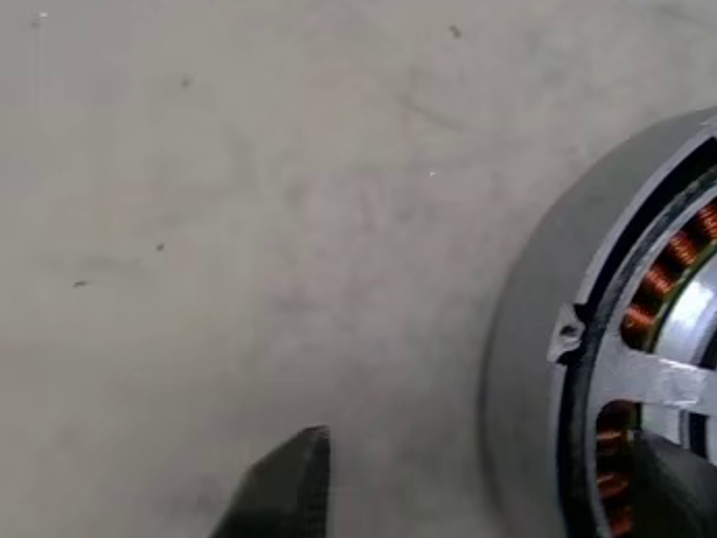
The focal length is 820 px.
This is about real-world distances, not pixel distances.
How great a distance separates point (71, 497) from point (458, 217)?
6.1cm

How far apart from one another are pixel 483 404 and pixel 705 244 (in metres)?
0.035

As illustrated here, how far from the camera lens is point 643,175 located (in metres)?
0.098

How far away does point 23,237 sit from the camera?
100 mm

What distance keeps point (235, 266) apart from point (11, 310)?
27 millimetres

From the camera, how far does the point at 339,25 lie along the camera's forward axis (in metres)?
0.108

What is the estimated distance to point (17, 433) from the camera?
9.9 centimetres

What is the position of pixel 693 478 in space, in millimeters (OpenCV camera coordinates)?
(34, 21, 80)

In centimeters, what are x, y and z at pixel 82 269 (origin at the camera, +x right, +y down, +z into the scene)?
(-3.4, 0.0, 10.1)

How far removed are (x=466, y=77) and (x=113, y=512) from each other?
7.2 cm

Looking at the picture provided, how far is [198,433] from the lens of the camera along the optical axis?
0.341 feet

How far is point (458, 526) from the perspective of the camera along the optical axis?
110mm

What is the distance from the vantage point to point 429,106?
0.110 metres

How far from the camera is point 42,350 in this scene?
0.100 m

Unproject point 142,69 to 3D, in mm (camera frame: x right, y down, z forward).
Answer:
(-26, -24, 103)

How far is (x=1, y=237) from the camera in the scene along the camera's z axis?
0.099 meters
